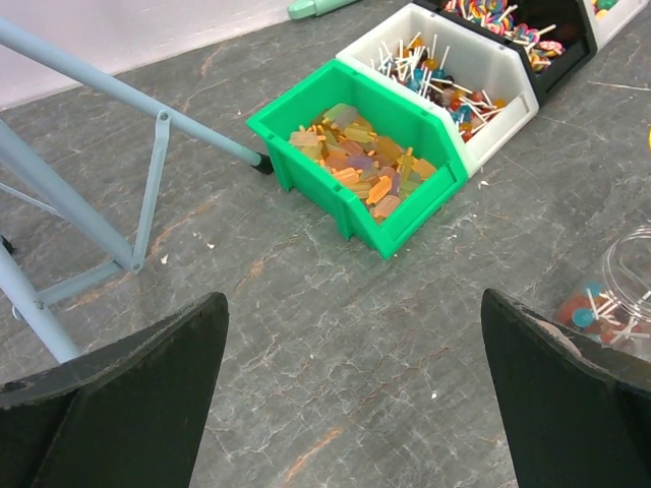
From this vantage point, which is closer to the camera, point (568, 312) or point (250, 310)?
point (568, 312)

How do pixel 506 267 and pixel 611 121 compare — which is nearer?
pixel 506 267

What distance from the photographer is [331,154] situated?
0.461 m

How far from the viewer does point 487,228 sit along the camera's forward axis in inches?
16.41

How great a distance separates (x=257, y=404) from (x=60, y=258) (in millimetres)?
268

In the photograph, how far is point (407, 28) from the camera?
19.24 inches

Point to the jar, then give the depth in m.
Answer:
(647, 290), 0.362 m

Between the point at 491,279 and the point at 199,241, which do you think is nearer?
the point at 491,279

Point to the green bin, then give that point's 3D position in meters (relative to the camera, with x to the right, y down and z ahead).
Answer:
(367, 168), at (0.044, -0.077, 0.448)

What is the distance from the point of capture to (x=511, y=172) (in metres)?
0.445

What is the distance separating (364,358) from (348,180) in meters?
0.175

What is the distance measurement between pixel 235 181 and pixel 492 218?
10.80 inches

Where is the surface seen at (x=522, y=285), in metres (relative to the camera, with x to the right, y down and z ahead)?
(0.177, 0.037, 0.382)

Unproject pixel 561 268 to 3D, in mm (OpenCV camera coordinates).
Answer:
(216, 23, 385)

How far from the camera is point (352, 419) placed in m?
0.348

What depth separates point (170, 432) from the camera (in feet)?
0.344

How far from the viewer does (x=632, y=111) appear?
46.4cm

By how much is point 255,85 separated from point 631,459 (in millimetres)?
569

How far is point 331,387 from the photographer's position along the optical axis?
0.363m
